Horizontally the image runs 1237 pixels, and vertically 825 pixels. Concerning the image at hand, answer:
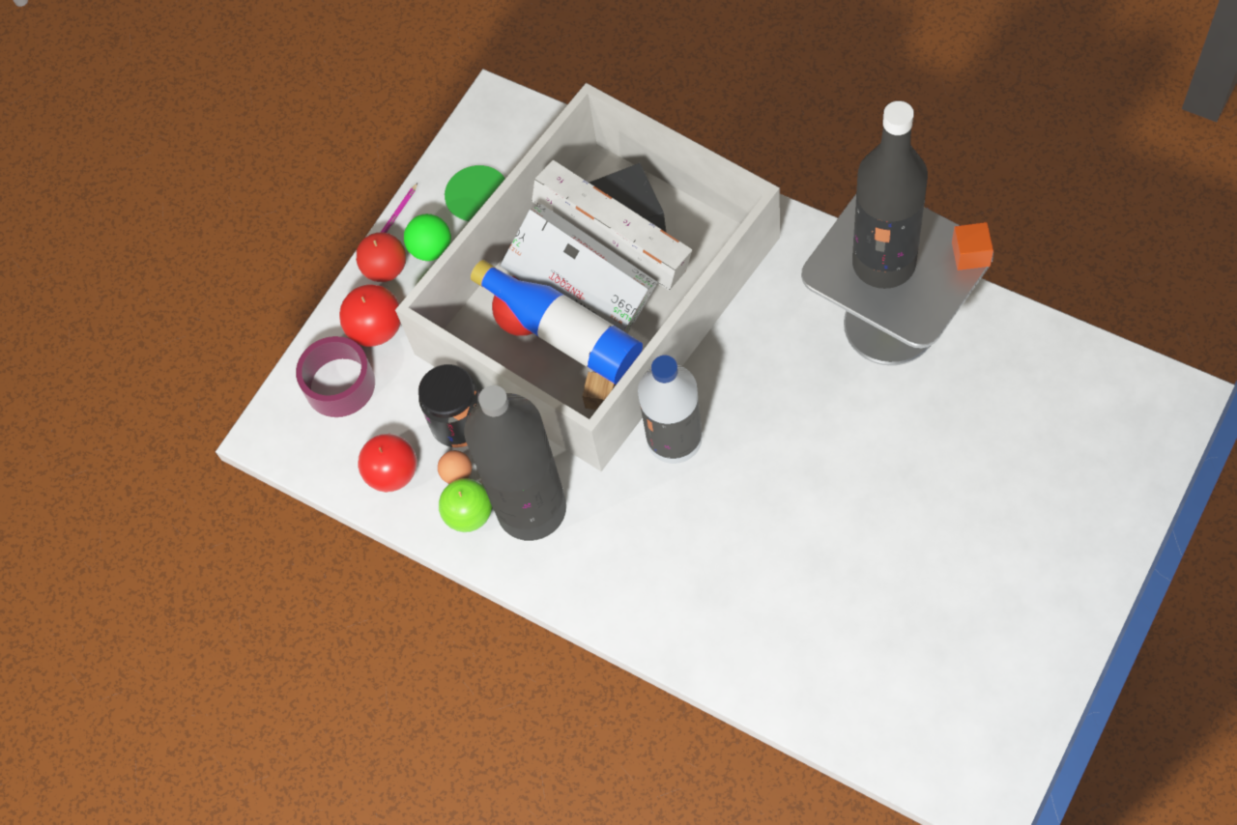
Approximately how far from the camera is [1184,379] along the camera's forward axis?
2.142 meters

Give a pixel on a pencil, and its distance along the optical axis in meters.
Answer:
[399,209], 2.340 meters

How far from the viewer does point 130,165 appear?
3.498 metres

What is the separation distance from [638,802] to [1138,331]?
48.56 inches

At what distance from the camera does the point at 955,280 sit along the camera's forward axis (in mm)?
2051

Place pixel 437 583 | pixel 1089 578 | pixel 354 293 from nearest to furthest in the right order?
pixel 1089 578 < pixel 354 293 < pixel 437 583

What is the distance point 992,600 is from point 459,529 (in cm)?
63.9

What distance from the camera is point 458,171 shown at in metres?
2.363

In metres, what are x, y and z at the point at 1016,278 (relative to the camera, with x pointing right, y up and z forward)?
(0.734, 0.247, 3.211)

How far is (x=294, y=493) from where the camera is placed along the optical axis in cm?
218.8

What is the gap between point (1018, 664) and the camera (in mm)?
2007

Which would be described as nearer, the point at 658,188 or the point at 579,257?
the point at 579,257

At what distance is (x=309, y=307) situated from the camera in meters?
3.318

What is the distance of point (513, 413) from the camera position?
1.890 meters

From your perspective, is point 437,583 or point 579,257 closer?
point 579,257

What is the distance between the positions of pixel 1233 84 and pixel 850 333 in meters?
1.476

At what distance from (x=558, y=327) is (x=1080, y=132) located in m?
1.613

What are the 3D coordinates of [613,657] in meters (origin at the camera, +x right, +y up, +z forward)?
(-0.006, -0.289, 2.055)

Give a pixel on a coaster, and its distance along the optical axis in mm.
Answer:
(471, 190), 2348 mm
